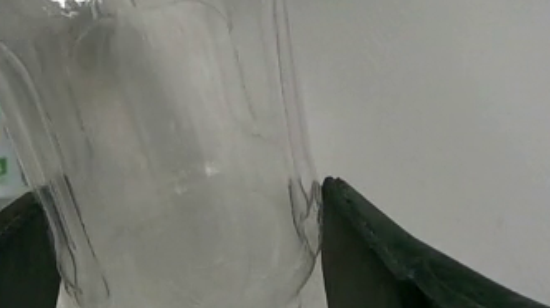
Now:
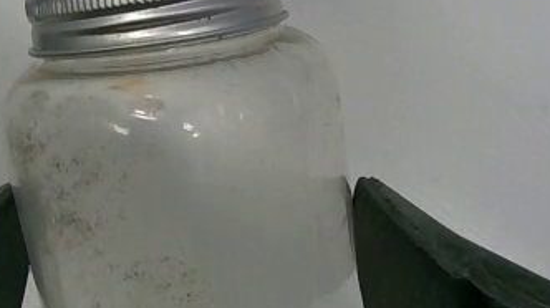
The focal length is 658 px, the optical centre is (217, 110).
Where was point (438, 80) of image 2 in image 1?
[405, 171]
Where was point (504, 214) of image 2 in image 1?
hidden
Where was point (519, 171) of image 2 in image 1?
hidden
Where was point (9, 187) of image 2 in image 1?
on the gripper
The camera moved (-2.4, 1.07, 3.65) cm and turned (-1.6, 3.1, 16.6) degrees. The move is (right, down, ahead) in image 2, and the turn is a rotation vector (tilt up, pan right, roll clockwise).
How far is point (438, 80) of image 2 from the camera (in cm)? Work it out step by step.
Same point in image 1: (405, 171)
Lens distortion: small
With the camera's turn undone = (405, 171) rotated by (1.6, -3.1, -16.6) degrees = (374, 102)
Parallax in x = 374 - 438 = -64 px
Pixels from centre = 374 - 217 = 157 px
Depth = (focal length * move right - pixels from centre * move ahead) / parallax = (658 * (-2.4) - 157 * 3.65) / (-64) = (-1579.2 - 573.05) / (-64) = -2152.25 / (-64) = 33.6 cm
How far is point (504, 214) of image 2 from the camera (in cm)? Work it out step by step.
Same point in image 1: hidden, so can't triangulate
Estimated depth: about 32.1 cm
